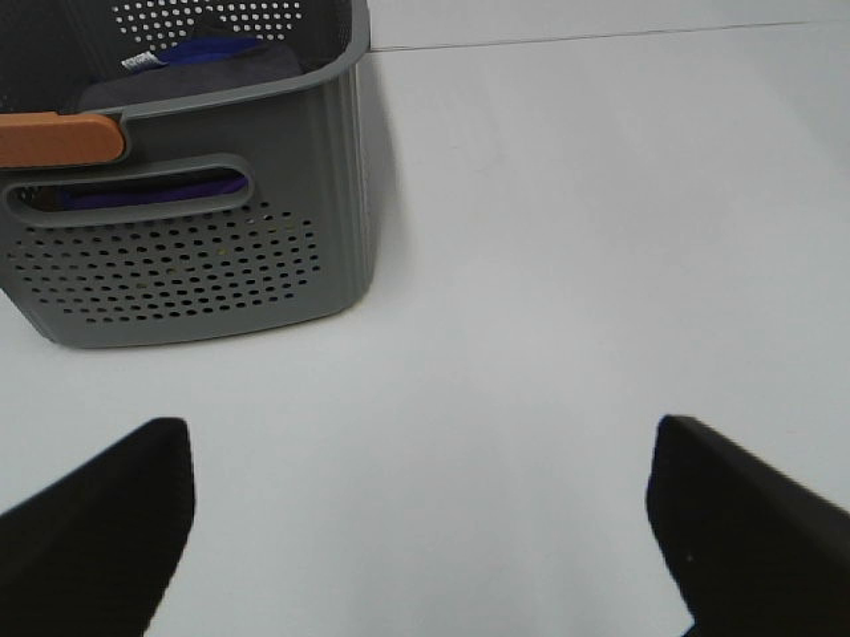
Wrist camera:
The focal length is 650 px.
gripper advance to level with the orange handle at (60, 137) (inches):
7.4
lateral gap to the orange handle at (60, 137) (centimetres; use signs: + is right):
-15.3
